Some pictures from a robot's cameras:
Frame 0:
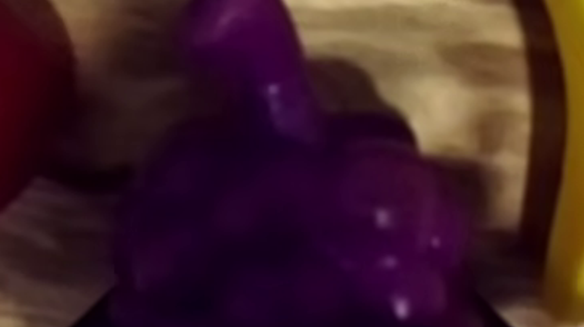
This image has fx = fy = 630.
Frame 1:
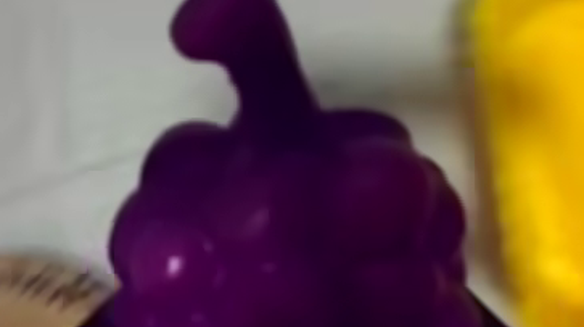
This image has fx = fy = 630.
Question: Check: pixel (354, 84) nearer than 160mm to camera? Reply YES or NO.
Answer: NO.

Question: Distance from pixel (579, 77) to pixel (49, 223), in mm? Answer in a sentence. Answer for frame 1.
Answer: Between pixel (49, 223) and pixel (579, 77), the distance is 358mm.

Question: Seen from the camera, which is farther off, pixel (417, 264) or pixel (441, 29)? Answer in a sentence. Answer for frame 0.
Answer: Between pixel (417, 264) and pixel (441, 29), the greater distance from the camera belongs to pixel (441, 29).

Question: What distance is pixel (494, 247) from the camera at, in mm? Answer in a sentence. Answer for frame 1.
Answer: By my estimate, pixel (494, 247) is 353mm from the camera.

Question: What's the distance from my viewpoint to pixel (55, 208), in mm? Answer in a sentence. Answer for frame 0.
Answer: Pixel (55, 208) has a depth from the camera of 135mm.

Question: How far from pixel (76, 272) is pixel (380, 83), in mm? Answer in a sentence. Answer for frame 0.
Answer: Pixel (380, 83) and pixel (76, 272) are 82mm apart.

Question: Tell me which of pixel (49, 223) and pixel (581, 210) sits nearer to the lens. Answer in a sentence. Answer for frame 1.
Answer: Looking at pixel (49, 223) and pixel (581, 210), what sits nearer the lens is pixel (581, 210).

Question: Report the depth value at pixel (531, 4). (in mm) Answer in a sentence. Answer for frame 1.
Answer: The picture puts pixel (531, 4) at a depth of 344mm.

